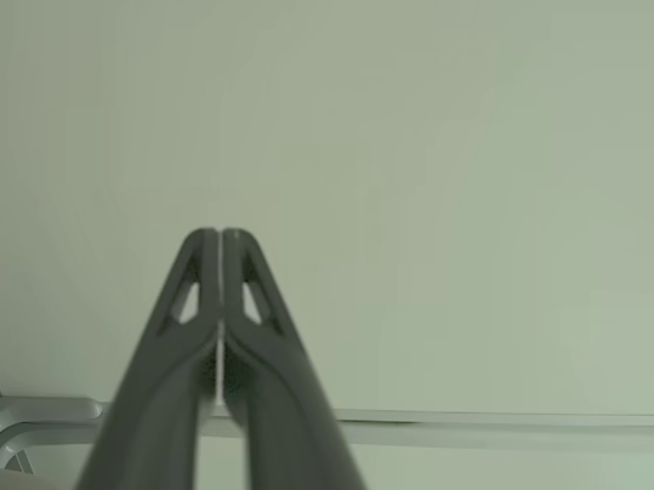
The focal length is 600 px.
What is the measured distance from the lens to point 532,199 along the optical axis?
69.6 centimetres

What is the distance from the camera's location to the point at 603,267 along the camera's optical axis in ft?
2.505

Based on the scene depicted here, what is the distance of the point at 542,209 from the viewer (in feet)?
2.314

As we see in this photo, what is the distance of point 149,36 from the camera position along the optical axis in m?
0.548

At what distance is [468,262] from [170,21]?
1.458 feet

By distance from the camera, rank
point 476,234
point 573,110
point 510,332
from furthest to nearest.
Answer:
point 510,332 → point 476,234 → point 573,110

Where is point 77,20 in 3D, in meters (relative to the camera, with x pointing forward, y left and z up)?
(0.530, 0.239, 0.221)

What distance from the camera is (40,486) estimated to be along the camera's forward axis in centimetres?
63.1

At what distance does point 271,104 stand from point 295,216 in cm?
14.6

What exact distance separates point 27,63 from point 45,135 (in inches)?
3.27

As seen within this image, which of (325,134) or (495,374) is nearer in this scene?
(325,134)

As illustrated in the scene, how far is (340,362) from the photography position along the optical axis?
0.856 metres

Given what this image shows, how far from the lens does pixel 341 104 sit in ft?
2.004

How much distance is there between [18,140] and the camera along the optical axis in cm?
60.2

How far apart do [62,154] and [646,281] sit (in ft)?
2.294

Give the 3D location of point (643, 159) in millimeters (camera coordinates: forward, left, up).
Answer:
(668, -319, 90)

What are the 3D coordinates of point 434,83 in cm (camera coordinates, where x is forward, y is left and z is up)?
(60.3, -10.5, 16.1)

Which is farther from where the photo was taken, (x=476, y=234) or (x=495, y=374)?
(x=495, y=374)

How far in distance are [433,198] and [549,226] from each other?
0.443 ft

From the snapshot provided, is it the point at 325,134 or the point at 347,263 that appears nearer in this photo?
the point at 325,134

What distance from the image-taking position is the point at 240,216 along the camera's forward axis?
0.690 metres

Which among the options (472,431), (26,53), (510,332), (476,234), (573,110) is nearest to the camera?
(26,53)

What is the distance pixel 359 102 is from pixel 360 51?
2.10 inches
